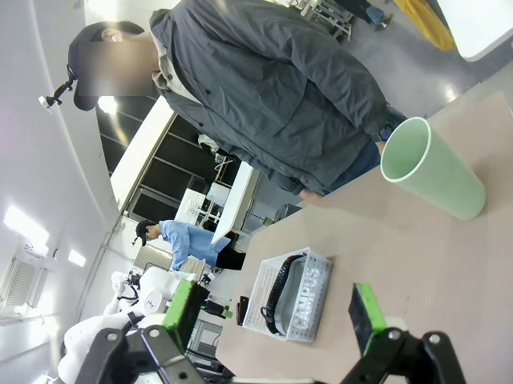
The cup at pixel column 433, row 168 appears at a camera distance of 0.29 meters.
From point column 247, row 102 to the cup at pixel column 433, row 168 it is 0.50 meters.
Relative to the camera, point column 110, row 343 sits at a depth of 0.09 meters.
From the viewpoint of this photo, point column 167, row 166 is 5.32 meters away.
